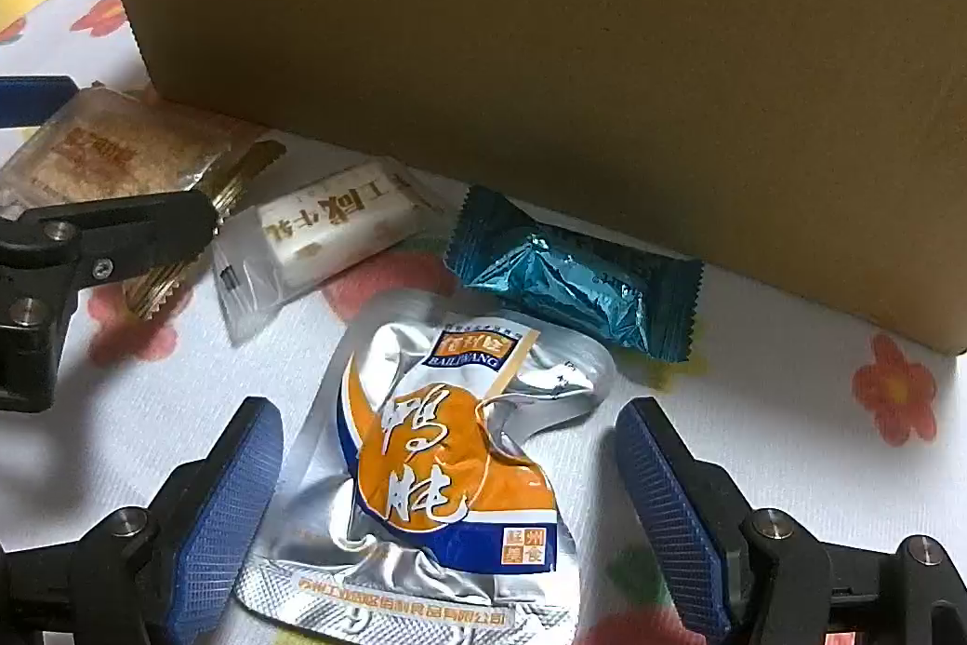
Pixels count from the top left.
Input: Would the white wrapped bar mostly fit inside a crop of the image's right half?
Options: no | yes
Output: no
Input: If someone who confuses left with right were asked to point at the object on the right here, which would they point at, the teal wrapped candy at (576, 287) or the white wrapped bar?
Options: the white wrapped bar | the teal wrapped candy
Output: the white wrapped bar
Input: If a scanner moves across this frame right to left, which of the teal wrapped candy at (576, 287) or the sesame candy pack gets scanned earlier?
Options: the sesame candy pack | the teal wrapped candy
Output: the teal wrapped candy
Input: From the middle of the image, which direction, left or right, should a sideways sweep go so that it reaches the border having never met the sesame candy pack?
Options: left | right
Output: right
